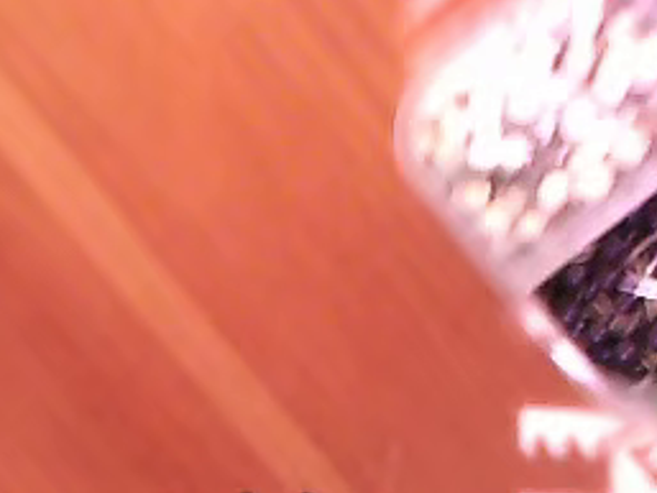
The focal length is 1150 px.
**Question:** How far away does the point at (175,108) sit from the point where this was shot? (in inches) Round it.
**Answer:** Approximately 6 inches.

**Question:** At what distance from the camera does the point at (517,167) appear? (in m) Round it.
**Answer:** Somewhere near 0.14 meters.

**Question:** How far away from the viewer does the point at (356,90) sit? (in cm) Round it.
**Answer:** Somewhere near 15 centimeters.

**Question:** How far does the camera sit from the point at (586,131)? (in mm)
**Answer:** Its depth is about 141 millimeters.

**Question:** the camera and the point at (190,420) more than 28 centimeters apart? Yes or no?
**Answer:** No

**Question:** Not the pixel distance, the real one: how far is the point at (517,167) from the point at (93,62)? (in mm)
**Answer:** I get 56 millimeters.

